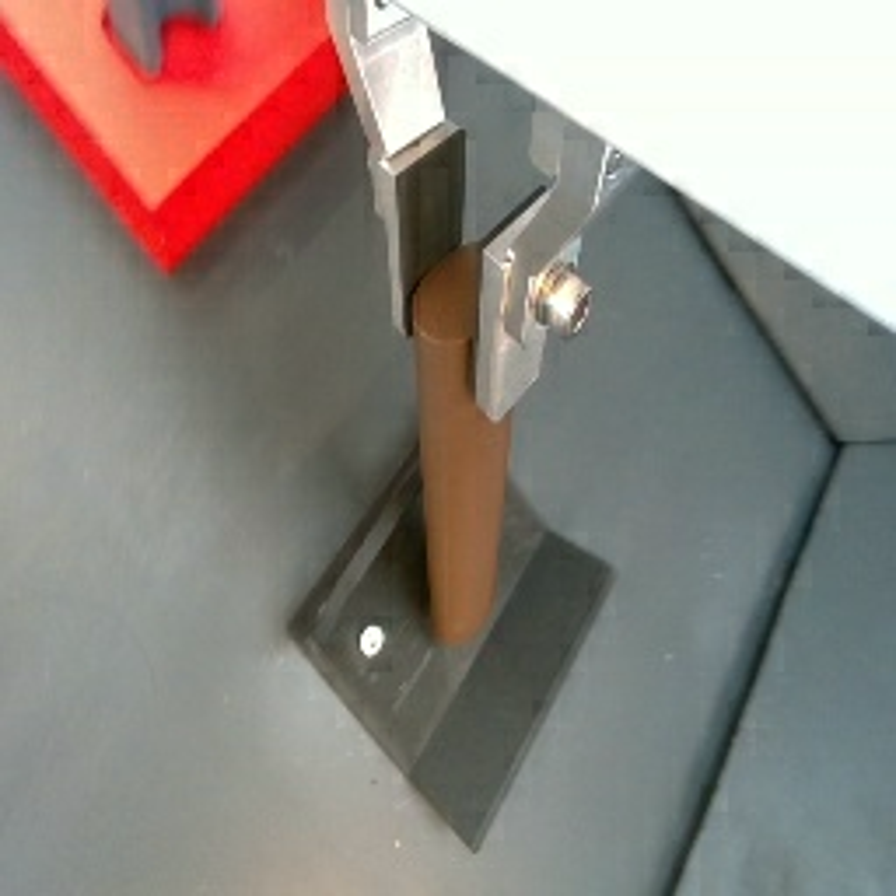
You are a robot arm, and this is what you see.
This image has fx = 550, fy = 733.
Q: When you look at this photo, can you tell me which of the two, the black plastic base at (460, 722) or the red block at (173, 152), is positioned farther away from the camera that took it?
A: the black plastic base
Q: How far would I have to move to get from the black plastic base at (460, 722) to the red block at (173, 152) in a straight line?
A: 22.3 centimeters
